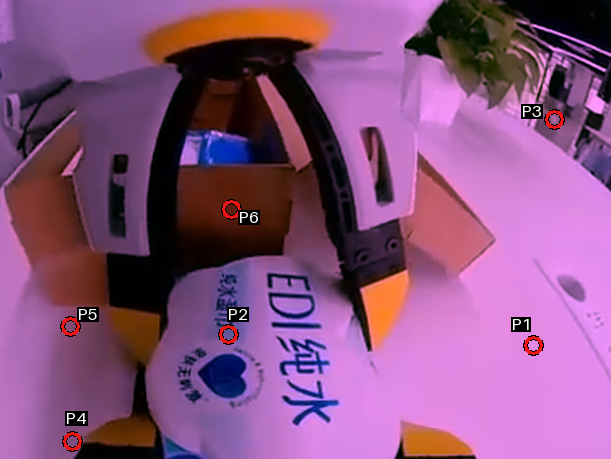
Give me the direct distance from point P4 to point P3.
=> About 605.4 centimetres apart.
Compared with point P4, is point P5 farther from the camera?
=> yes
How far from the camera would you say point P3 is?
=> 417.5 centimetres from the camera.
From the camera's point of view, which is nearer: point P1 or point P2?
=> Closer: point P2
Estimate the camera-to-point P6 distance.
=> Its depth is about 16.4 centimetres.
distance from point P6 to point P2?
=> About 7.9 centimetres, straight-line.
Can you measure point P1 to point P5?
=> The distance is about 31.8 centimetres.
